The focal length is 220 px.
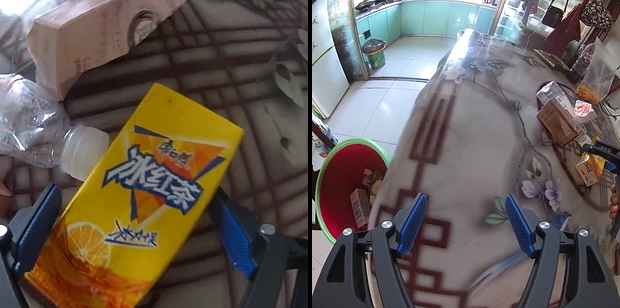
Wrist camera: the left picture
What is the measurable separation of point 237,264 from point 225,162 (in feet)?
0.16

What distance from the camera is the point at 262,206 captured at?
13.2 centimetres

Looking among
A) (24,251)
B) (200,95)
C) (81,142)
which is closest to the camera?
(24,251)

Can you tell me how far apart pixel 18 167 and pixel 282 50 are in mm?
254

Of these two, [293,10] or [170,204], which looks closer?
[170,204]

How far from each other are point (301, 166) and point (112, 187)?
5.43 inches

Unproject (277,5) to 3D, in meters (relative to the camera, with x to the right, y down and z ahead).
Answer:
(0.156, -0.169, 0.184)

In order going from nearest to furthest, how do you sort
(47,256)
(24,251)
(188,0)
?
(24,251) < (47,256) < (188,0)

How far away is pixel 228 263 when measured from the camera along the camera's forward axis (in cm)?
12.4

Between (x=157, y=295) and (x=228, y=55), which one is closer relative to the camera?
(x=157, y=295)

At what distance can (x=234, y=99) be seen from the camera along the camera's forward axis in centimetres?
15.2

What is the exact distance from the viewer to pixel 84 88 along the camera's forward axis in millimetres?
156

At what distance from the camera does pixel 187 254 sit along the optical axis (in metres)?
0.13

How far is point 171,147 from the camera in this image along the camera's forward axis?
10.4cm

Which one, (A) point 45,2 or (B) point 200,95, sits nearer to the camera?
(B) point 200,95

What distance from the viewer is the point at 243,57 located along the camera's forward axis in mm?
162

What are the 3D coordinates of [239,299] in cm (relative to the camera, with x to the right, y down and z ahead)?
(6.0, 10.1, 11.6)

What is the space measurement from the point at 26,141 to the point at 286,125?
0.592ft

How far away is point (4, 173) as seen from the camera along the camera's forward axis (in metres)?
0.14

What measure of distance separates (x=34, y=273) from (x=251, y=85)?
0.19m

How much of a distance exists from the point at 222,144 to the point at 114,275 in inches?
3.20

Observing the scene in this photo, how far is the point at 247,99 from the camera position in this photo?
15.2cm

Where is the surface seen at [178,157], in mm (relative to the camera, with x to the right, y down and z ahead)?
(12, 2, 102)
